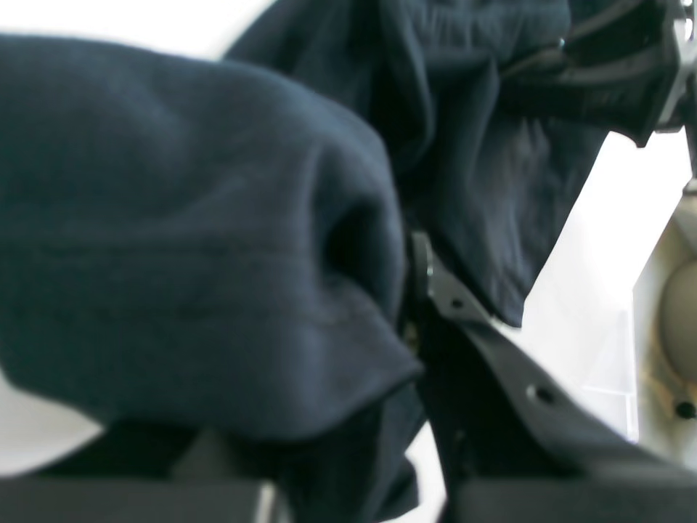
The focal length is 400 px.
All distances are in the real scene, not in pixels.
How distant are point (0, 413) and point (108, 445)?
0.128 m

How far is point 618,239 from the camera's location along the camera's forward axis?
30.1 centimetres

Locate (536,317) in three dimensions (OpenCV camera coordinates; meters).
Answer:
(0.129, 0.038, 0.263)

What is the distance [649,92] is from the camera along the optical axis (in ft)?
0.583

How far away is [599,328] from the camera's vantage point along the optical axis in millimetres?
290

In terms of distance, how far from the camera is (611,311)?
0.295 m

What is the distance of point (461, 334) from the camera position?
0.249ft

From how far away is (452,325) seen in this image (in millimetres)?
79

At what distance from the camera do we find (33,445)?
143 mm

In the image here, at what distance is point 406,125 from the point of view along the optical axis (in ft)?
0.593

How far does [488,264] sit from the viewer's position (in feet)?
0.652

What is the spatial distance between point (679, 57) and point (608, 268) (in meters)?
0.170

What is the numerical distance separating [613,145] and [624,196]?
0.042 meters

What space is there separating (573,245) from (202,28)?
265 mm

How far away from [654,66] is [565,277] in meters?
0.145

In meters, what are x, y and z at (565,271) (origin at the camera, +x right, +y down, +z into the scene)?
(0.156, 0.007, 0.275)

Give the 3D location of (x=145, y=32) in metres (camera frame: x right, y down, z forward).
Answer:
(-0.081, -0.092, 0.163)

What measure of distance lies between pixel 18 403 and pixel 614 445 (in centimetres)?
17.8
